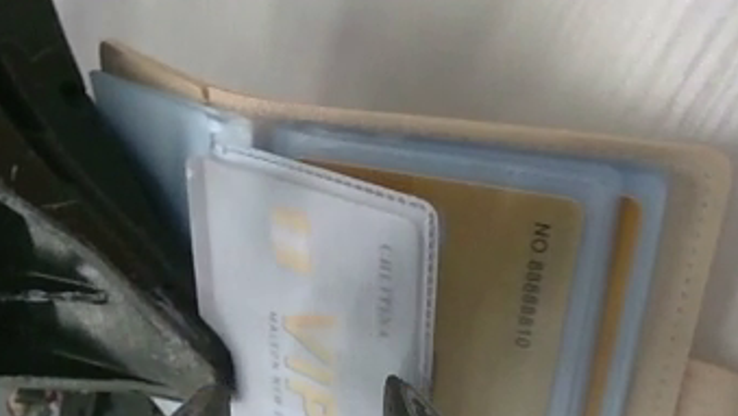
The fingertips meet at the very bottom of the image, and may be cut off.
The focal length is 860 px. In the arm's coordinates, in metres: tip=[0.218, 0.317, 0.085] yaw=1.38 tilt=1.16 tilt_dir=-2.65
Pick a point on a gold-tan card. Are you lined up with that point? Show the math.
Gold-tan card: pixel (512, 303)
Going straight down, the gripper lands at: (456, 382)
Offset right in the image ~ 0.010 m
Offset up in the image ~ 0.016 m
Image right, in the arm's axes = (cos(yaw), sin(yaw)) = (cos(1.38), sin(1.38)) = (0.190, 0.982)
Image up, in the arm's axes = (-sin(yaw), cos(yaw)) = (-0.982, 0.190)
Move = offset right * image right + offset up * image up = 0.010 * (0.190, 0.982) + 0.016 * (-0.982, 0.190) = (-0.014, 0.013) m
New position = tip + move = (0.218, 0.317) + (-0.014, 0.013) = (0.204, 0.330) m
Distance to move = sqrt((-0.014)**2 + 0.013**2) = 0.019 m
Lined up (within 0.02 m)? 0.019 < 0.02, so yes
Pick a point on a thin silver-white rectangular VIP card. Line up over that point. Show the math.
Thin silver-white rectangular VIP card: pixel (325, 316)
Going straight down, the gripper lands at: (456, 382)
Offset right in the image ~ -0.007 m
Offset up in the image ~ 0.014 m
Image right, in the arm's axes = (cos(yaw), sin(yaw)) = (cos(1.38), sin(1.38)) = (0.190, 0.982)
Image up, in the arm's axes = (-sin(yaw), cos(yaw)) = (-0.982, 0.190)
Move = offset right * image right + offset up * image up = -0.007 * (0.190, 0.982) + 0.014 * (-0.982, 0.190) = (-0.015, -0.004) m
New position = tip + move = (0.218, 0.317) + (-0.015, -0.004) = (0.203, 0.313) m
Distance to move = sqrt((-0.015)**2 + (-0.004)**2) = 0.016 m
Lined up to begin with (within 0.02 m)? 0.016 < 0.02, so yes
